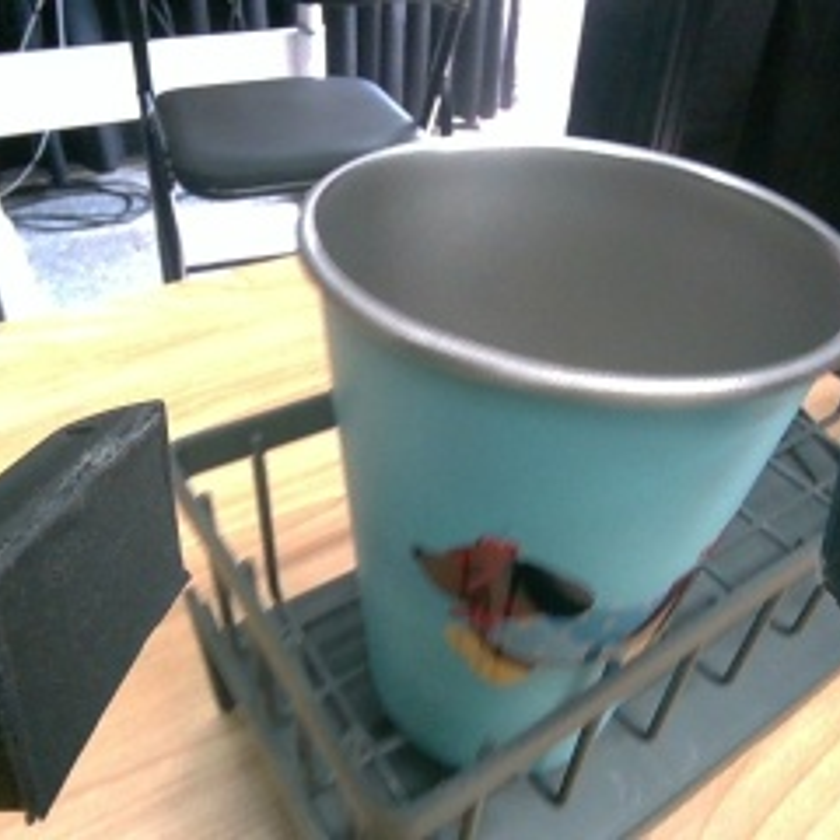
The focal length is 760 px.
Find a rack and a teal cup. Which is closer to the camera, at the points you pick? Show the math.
Rack: at (607, 792), depth ≈ 19.1 cm
Teal cup: at (593, 306), depth ≈ 15.7 cm
Comparison: 15.7 < 19.1
Answer: teal cup
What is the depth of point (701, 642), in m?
0.138
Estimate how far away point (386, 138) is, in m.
1.067
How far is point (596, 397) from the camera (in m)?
0.089
